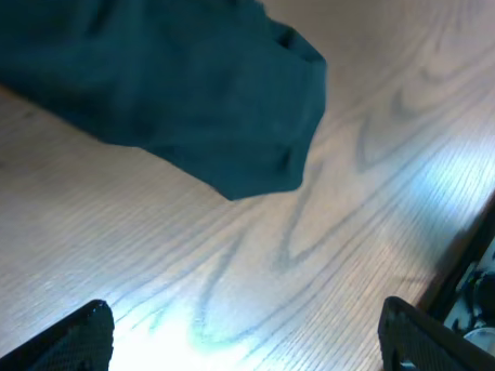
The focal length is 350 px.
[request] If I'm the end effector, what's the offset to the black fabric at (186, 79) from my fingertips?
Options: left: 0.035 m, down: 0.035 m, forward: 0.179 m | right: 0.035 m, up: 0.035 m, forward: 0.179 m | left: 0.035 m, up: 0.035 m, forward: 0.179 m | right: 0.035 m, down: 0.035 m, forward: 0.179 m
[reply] left: 0.035 m, up: 0.035 m, forward: 0.179 m
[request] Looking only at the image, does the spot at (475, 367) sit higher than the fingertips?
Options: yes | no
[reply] no
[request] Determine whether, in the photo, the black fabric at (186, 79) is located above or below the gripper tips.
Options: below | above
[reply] above
